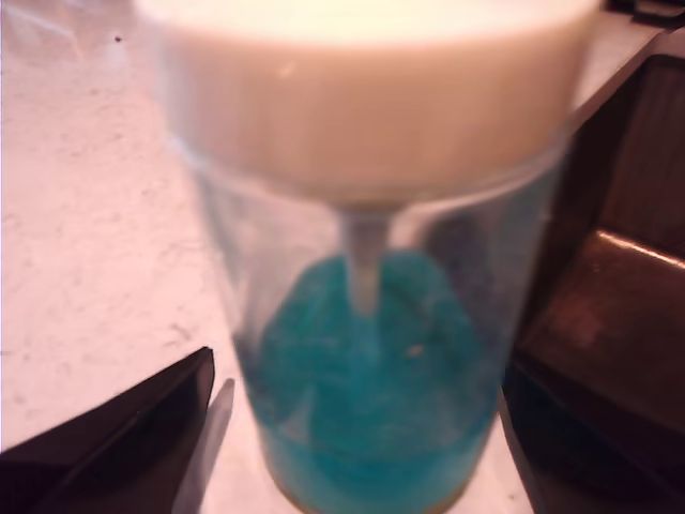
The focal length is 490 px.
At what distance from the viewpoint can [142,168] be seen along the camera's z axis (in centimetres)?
25.1

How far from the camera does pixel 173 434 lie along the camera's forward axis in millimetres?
107

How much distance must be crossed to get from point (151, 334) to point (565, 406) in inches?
5.13

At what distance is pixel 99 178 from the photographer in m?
0.244

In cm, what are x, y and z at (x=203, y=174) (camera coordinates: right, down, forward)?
(-7.3, -4.2, 24.5)

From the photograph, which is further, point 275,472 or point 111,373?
point 111,373

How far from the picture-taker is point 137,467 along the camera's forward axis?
9.3 cm

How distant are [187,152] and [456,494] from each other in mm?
214

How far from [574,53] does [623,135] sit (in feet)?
0.455

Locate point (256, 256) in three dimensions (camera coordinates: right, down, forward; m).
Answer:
(-0.037, 0.000, 0.196)

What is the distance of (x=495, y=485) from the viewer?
12.7 centimetres

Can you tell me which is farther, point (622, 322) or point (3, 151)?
point (622, 322)

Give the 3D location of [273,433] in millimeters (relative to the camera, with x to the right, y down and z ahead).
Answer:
(-20, 46, 127)

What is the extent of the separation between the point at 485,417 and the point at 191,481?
8.3cm

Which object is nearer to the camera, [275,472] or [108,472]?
[108,472]

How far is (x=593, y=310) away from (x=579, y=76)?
23.7 centimetres

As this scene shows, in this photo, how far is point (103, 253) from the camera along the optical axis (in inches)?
7.88

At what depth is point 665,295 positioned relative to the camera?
48.2cm

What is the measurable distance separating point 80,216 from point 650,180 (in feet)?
1.621

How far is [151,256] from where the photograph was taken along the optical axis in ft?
0.650

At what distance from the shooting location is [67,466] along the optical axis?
75 millimetres

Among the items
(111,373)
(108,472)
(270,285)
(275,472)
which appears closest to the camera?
(108,472)

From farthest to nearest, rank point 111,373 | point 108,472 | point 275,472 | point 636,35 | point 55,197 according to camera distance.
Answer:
1. point 636,35
2. point 55,197
3. point 111,373
4. point 275,472
5. point 108,472
